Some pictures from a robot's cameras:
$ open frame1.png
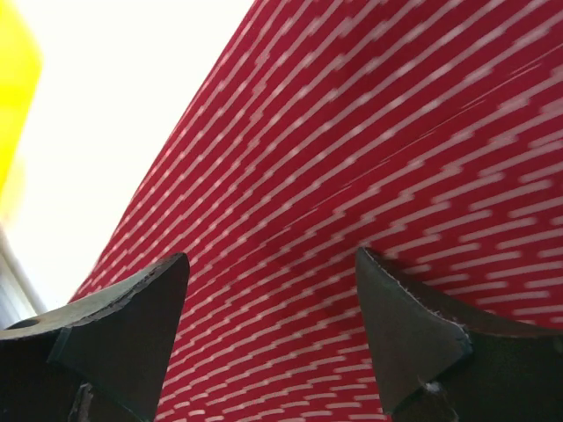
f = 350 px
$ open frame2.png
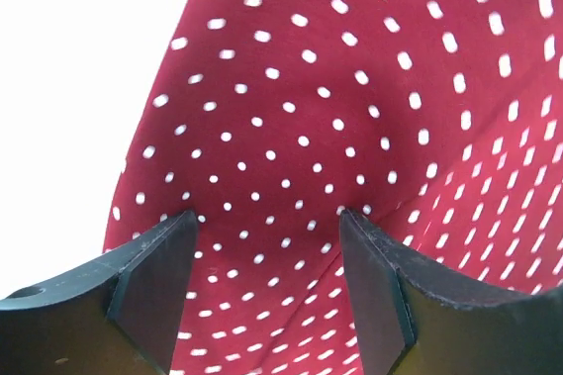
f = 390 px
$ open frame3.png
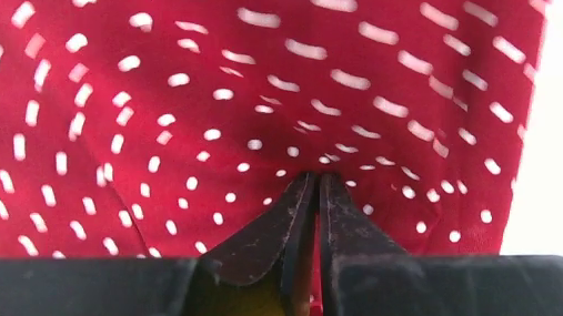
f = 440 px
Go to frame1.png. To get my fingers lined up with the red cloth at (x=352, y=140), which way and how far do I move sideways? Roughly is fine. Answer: Estimate: 32 millimeters to the right.
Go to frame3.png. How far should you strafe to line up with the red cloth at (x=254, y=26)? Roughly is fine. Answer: About 15 millimeters to the left, I think.
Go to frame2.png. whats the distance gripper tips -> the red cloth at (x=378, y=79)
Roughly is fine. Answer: Distance is 64 millimeters.
